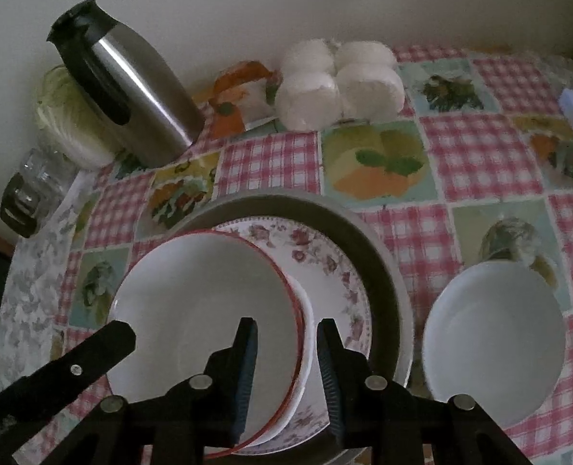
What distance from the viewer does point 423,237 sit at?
24.7 centimetres

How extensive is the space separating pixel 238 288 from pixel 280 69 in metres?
0.30

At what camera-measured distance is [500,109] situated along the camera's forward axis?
0.28 m

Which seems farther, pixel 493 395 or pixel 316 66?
pixel 316 66

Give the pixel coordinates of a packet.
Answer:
(239, 97)

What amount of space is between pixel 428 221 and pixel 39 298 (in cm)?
60.7

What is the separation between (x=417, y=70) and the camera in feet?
1.15

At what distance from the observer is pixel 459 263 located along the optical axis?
0.23 metres

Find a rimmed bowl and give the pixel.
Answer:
(205, 309)

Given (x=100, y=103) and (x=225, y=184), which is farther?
(x=225, y=184)

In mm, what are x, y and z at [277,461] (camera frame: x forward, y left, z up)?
(147, 5, -145)

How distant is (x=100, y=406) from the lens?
0.195ft

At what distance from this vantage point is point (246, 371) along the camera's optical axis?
90 millimetres

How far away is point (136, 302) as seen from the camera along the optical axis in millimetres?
152

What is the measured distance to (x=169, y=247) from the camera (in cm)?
15.0

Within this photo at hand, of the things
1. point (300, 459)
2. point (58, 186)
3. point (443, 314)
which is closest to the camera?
point (300, 459)

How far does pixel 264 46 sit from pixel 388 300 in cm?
45.6

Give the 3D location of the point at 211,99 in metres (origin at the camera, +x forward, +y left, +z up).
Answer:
(0.397, 0.109, 0.198)

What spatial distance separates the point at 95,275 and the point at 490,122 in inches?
21.91
